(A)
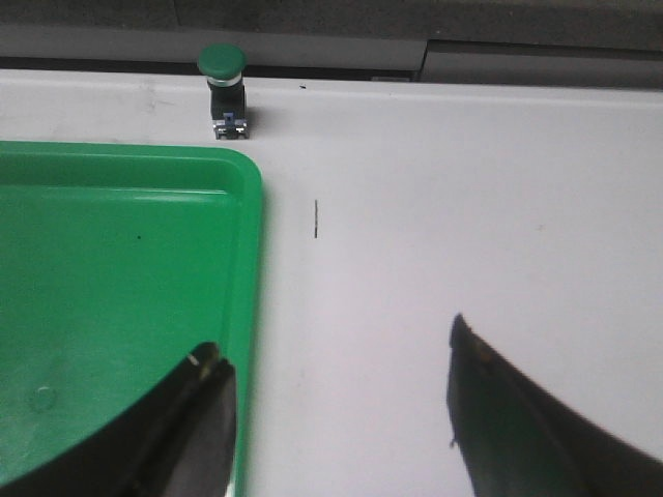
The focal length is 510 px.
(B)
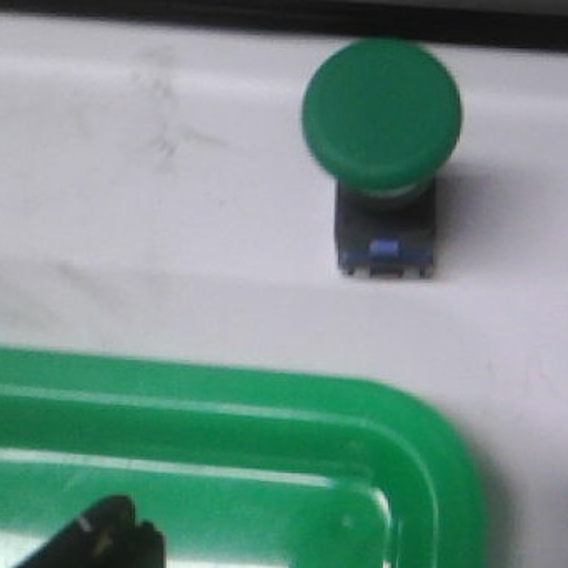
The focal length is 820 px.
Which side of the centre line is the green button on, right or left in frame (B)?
Right.

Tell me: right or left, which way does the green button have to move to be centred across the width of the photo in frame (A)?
Right.

